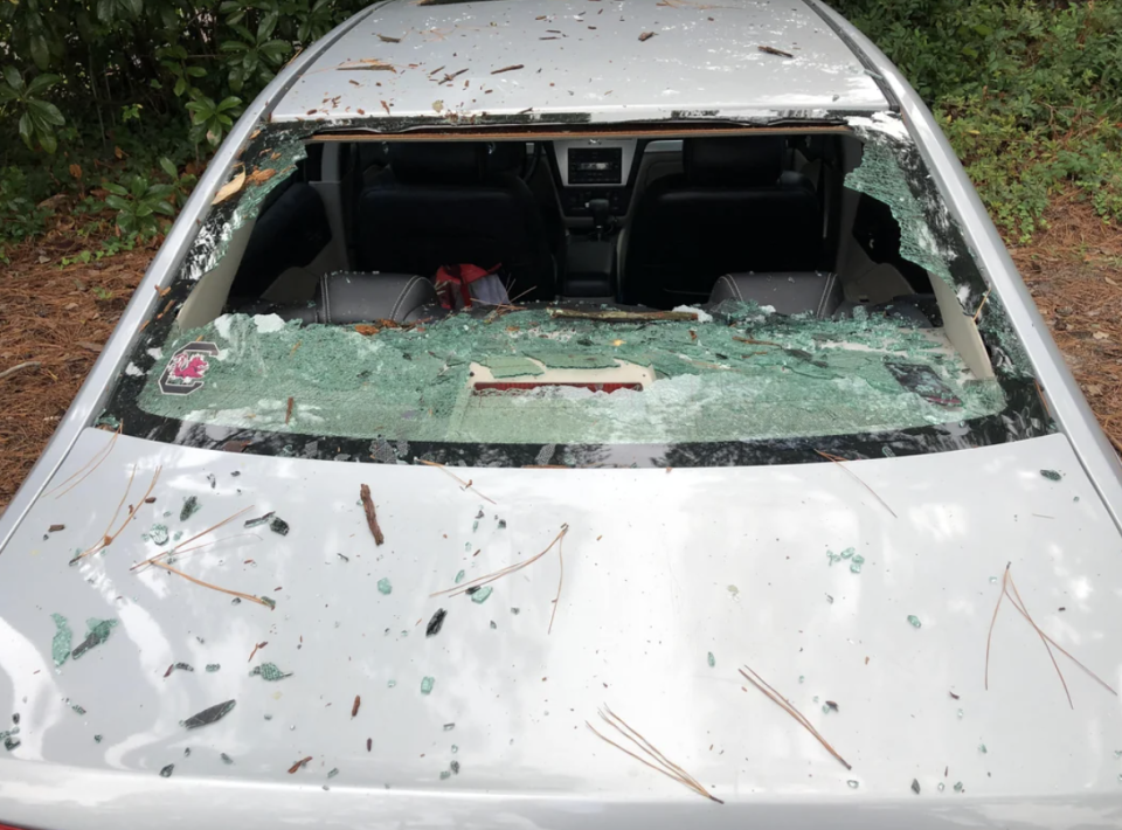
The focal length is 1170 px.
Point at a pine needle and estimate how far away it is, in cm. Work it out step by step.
Pixel: (649, 752)
Edge pixels: (597, 712), (722, 803)
Size in the image = √((722 - 597)² + (803 - 712)²) = 155 px
Real size ≈ 15.2 cm
Depth = focal length × real size / size in the image = 1170 × 15.2 / 155 = 114.7 cm
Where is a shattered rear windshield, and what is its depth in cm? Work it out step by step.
Pixel: (591, 369)
Edge pixels: (122, 384), (1019, 355)
Size in the image = √((1019 - 122)² + (384 - 355)²) = 897 px
Real size ≈ 117.2 cm
Depth = focal length × real size / size in the image = 1170 × 117.2 / 897 = 152.9 cm
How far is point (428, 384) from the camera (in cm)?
154.9
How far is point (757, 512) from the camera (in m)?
1.32
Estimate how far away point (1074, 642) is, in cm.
121.4
